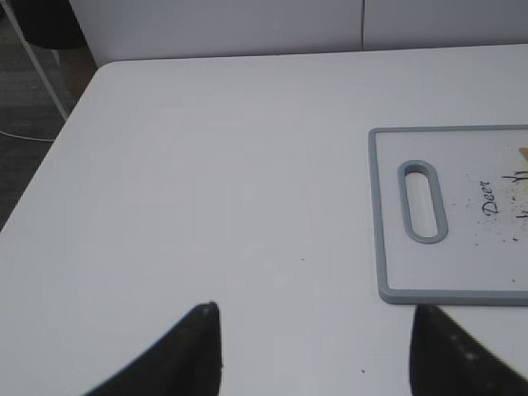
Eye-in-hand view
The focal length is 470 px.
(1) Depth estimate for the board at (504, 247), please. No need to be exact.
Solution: about 42 centimeters
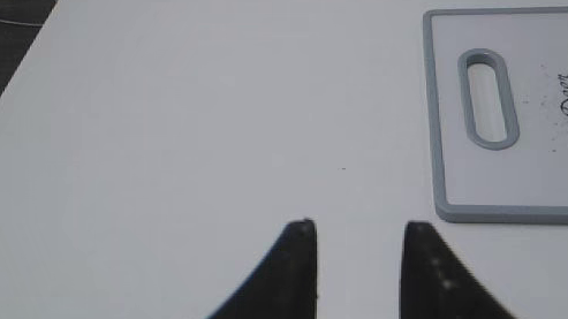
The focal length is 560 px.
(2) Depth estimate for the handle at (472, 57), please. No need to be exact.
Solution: about 49 centimeters
